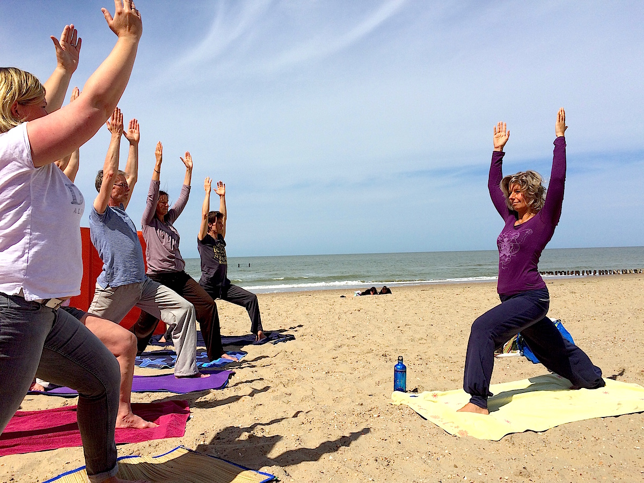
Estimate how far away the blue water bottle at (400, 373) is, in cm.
461.3
